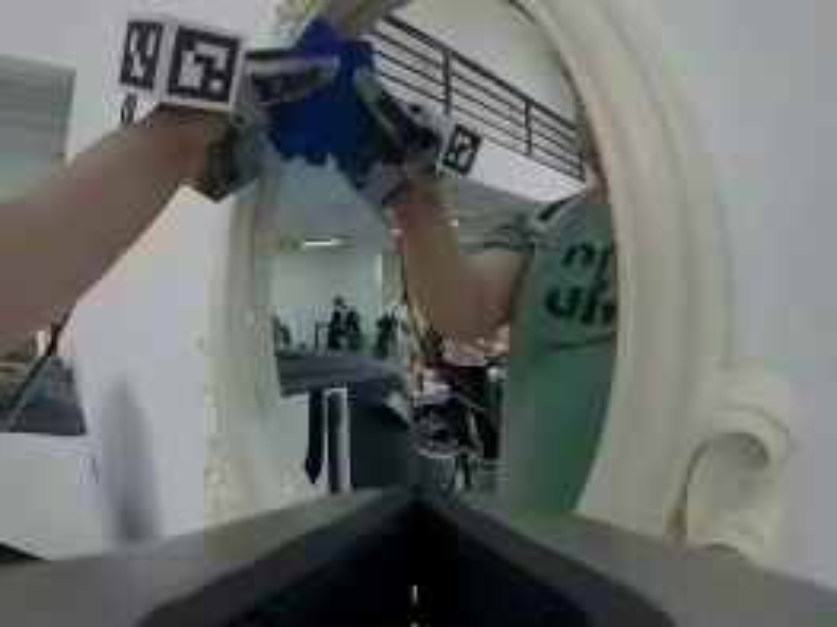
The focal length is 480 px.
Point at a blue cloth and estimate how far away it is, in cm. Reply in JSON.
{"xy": [326, 128], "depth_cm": 47.2}
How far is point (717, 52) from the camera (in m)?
0.229
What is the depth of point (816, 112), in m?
0.195
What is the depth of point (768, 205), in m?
0.214
